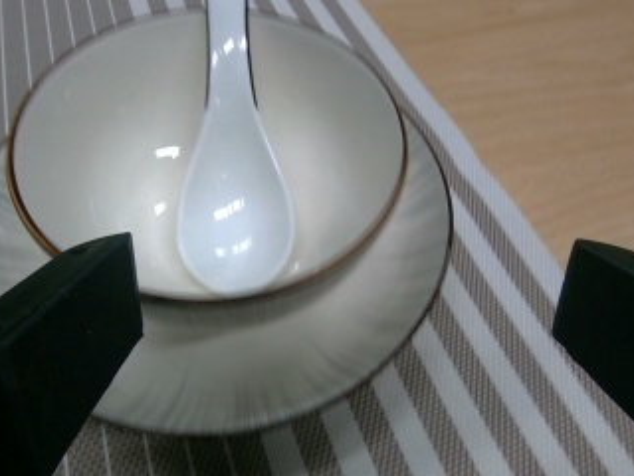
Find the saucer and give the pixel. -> (284, 365)
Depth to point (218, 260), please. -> 16.2 centimeters.
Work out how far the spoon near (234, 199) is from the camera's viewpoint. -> 16.4 centimeters.
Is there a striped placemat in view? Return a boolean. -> True
